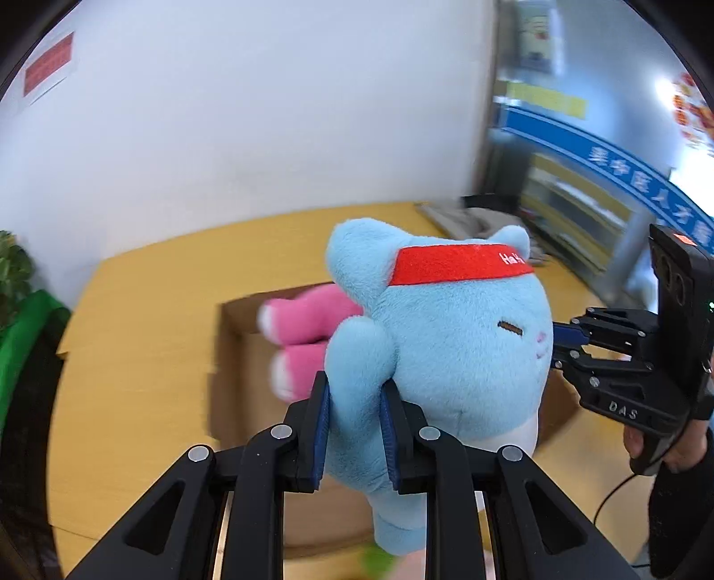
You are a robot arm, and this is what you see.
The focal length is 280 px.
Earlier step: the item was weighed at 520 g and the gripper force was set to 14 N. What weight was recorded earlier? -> 520 g
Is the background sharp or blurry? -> Somewhat blurry
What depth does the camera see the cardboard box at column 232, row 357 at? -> The distance between the lens and the cardboard box at column 232, row 357 is 382 millimeters.
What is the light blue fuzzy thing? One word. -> Plush
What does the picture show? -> Black grippers are around a light blue plush toy with a red headband, above an open cardboard box on a yellowish table, with pink plush limbs visible in the box.
